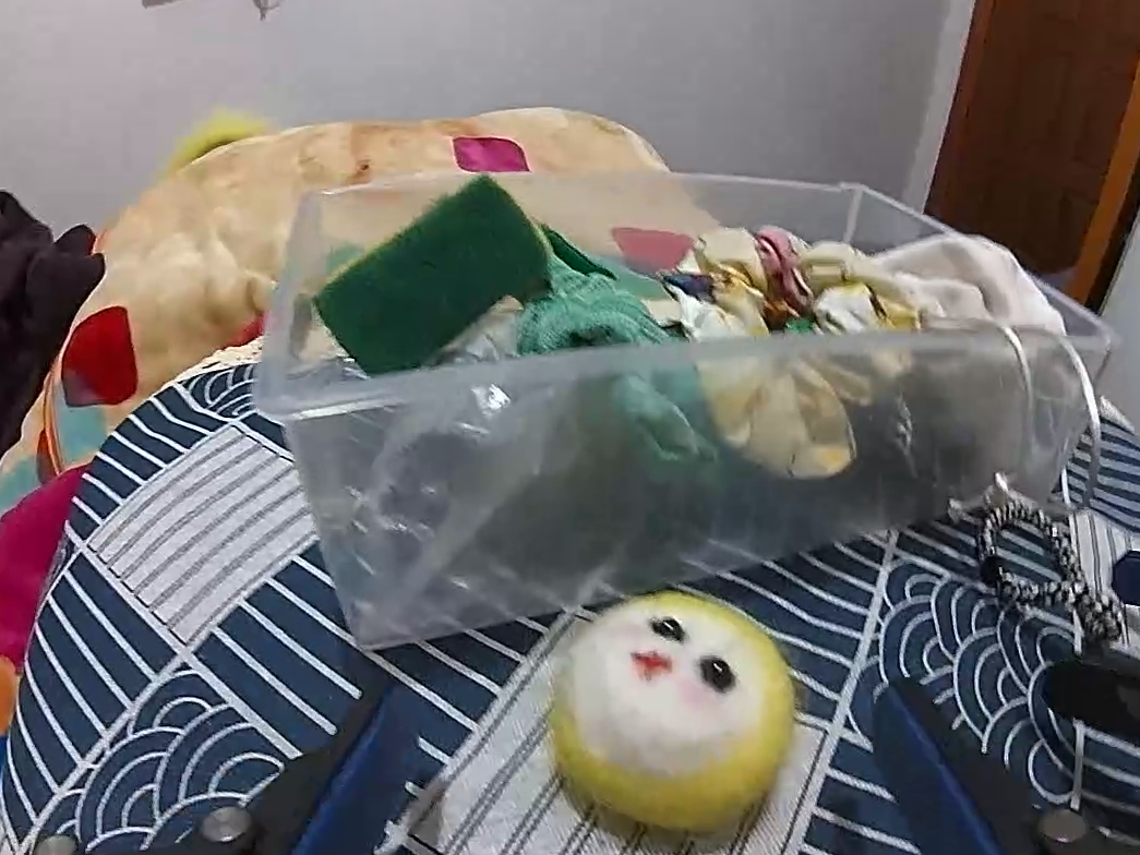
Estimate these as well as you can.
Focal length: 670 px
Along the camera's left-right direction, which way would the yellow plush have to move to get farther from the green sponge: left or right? right
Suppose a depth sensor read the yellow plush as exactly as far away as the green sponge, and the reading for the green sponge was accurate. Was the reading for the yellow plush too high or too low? too high
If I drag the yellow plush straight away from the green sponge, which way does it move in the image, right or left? right
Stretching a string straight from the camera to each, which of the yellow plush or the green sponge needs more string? the green sponge
